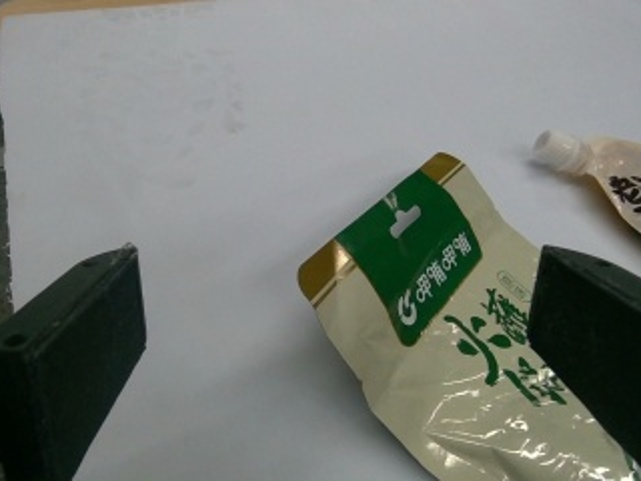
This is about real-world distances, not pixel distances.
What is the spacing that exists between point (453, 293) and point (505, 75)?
228mm

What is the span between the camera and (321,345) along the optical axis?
16.9 cm

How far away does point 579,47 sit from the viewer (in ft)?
1.30

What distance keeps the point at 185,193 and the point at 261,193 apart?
0.04 m

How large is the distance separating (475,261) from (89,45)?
29.2 centimetres

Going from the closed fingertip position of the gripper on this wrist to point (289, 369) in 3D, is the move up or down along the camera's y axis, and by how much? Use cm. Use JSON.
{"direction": "down", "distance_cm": 4.0}

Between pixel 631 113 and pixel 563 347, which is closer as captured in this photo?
pixel 563 347

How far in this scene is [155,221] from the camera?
19.8 centimetres

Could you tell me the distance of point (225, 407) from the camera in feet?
0.48

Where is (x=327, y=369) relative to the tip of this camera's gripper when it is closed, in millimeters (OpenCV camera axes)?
(1, 41, 49)

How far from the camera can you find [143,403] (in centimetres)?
14.4

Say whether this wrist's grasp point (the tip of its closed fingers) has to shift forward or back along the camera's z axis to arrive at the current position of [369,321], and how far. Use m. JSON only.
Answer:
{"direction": "forward", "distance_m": 0.037}

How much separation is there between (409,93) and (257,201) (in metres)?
0.15

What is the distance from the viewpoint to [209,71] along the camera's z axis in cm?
29.2

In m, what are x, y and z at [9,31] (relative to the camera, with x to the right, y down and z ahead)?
(-0.223, -0.150, 0.293)

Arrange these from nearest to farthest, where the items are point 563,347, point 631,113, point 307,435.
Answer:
point 563,347, point 307,435, point 631,113

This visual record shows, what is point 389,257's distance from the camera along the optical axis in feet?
0.55

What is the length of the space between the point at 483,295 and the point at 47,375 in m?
0.17

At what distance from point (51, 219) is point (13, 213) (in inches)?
0.70

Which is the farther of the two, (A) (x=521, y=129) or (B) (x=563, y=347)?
(A) (x=521, y=129)

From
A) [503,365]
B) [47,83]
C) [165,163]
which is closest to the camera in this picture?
[503,365]

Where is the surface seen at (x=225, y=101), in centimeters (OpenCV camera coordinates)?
(-6.0, -8.8, 27.1)

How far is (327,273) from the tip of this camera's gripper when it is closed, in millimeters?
31

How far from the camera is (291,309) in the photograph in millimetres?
178

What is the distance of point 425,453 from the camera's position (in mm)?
148

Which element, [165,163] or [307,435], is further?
[165,163]

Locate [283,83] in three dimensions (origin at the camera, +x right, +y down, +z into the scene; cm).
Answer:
(-2.6, -10.7, 29.4)
